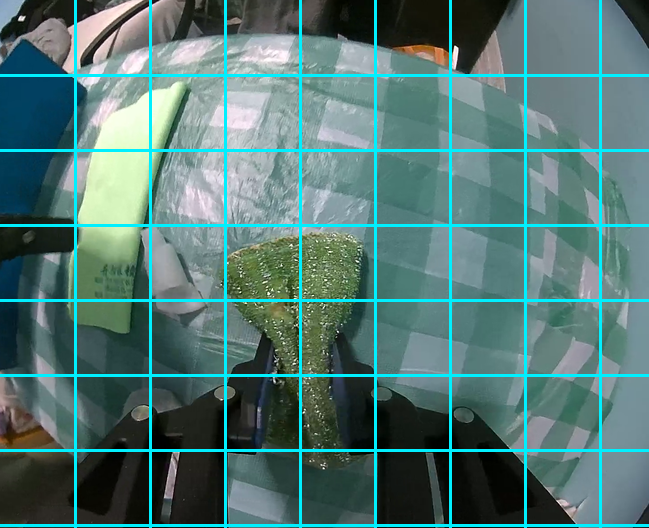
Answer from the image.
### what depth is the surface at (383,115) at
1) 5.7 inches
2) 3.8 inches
1

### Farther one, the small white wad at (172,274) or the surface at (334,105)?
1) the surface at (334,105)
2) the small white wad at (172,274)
1

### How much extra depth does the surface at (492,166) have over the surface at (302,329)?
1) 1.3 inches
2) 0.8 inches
1

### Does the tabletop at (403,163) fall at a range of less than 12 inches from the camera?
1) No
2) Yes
2

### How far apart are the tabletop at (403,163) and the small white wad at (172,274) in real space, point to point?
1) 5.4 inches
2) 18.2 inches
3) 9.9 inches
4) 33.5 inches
1

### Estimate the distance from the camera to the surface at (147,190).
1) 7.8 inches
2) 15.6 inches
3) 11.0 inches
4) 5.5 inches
4

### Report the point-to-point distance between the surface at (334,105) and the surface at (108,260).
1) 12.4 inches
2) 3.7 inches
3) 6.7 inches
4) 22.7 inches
3

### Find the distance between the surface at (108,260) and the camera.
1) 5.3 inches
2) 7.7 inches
1

